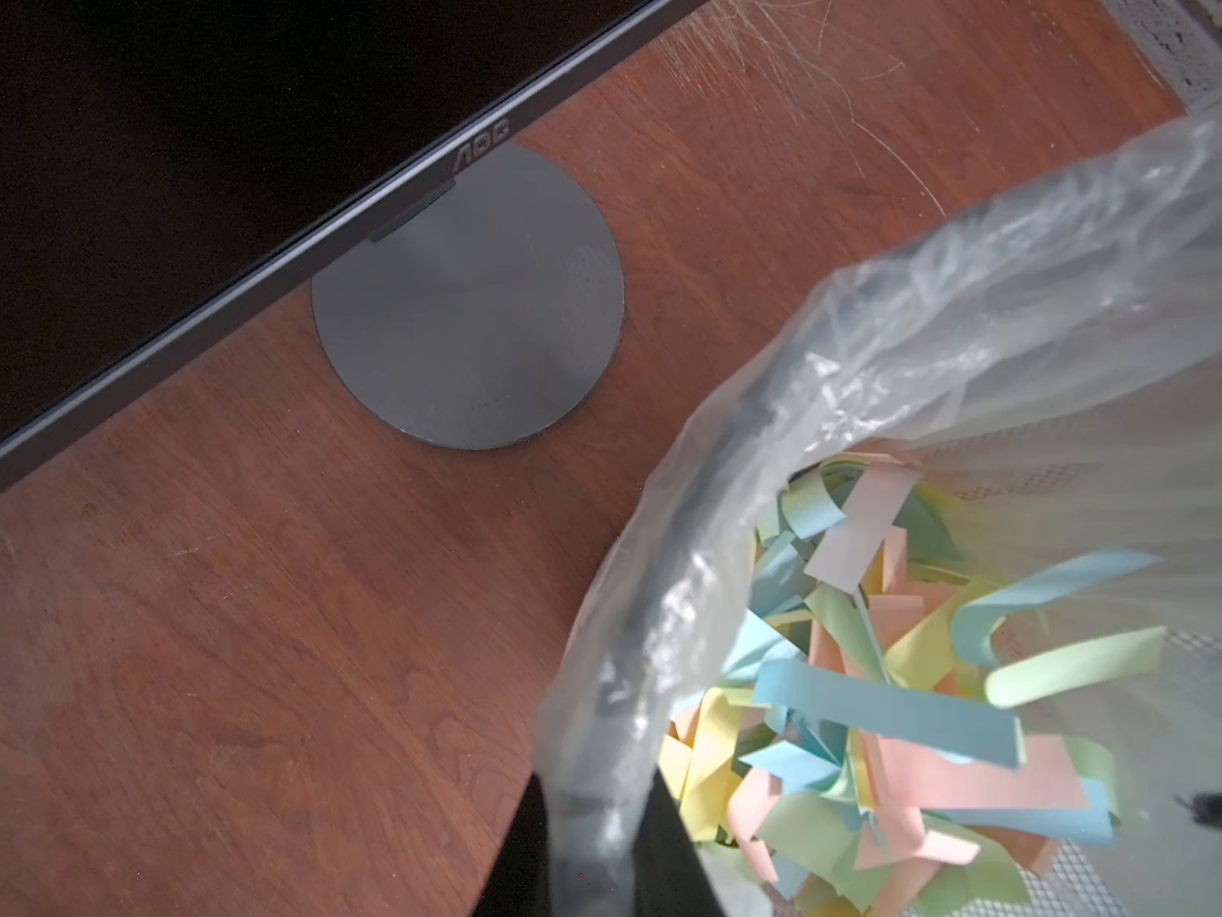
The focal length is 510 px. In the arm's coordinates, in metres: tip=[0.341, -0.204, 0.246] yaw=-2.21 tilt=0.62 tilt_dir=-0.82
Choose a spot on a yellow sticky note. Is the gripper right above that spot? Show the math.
Yellow sticky note: pixel (679, 756)
Going straight down, the gripper lands at: (603, 754)
Gap right in the image ≈ 0.042 m
Gap up in the image ≈ -0.040 m
Image right, in the arm's axes = (cos(yaw), sin(yaw)) = (cos(-2.21), sin(-2.21)) = (-0.597, -0.803)
Image up, in the arm's axes = (-sin(yaw), cos(yaw)) = (0.803, -0.597)
Move = gap right × image right + gap up × image up = 0.042 × (-0.597, -0.803) + (-0.040) × (0.803, -0.597) = (-0.057, -0.010) m
Target = tip + move = (0.341, -0.204) + (-0.057, -0.010) = (0.284, -0.214) m
Distance to move = √((-0.057)² + (-0.010)²) = 0.058 m
Lined up (within 0.02 m)? 0.058 ≥ 0.02, so no
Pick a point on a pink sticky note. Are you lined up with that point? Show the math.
Pink sticky note: pixel (923, 781)
Going straight down, the gripper lands at: (603, 754)
Gap right in the image ≈ 0.110 m
Gap up in the image ≈ -0.035 m
Image right, in the arm's axes = (cos(yaw), sin(yaw)) = (cos(-2.21), sin(-2.21)) = (-0.597, -0.803)
Image up, in the arm's axes = (-sin(yaw), cos(yaw)) = (0.803, -0.597)
Move = gap right × image right + gap up × image up = 0.110 × (-0.597, -0.803) + (-0.035) × (0.803, -0.597) = (-0.094, -0.067) m
Target = tip + move = (0.341, -0.204) + (-0.094, -0.067) = (0.247, -0.271) m
Distance to move = √((-0.094)² + (-0.067)²) = 0.115 m
Lined up (within 0.02 m)? 0.115 ≥ 0.02, so no
